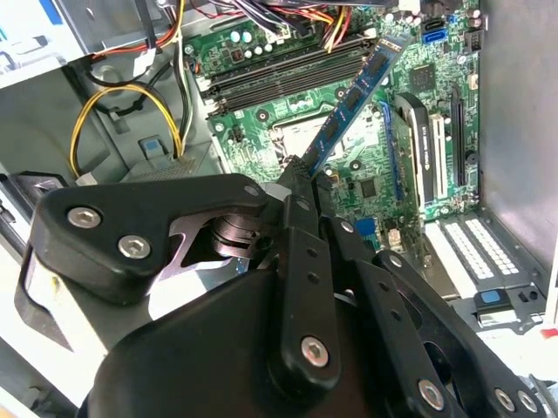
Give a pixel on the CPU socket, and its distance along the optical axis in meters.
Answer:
(288, 131), 0.328 meters

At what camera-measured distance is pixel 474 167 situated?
34.6 centimetres

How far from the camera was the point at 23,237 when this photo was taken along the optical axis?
0.22 meters

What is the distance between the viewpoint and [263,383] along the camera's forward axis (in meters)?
0.06

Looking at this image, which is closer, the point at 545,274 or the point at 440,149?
the point at 545,274

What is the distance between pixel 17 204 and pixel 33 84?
109mm

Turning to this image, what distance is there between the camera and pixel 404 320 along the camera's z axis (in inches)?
3.23

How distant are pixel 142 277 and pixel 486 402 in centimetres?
7.7

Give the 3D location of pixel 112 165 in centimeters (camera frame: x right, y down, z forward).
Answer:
(-16.4, -4.2, 34.2)

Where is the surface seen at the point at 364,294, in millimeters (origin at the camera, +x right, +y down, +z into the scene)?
(22, 22, 88)

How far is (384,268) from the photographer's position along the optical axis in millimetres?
108

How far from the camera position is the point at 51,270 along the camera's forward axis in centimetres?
7.2

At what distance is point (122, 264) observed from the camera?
6.9 centimetres

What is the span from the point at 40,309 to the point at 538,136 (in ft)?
0.99

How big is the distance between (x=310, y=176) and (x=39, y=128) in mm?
220

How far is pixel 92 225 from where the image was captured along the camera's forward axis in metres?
0.07

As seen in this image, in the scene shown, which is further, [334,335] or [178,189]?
[178,189]

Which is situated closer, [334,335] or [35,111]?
[334,335]
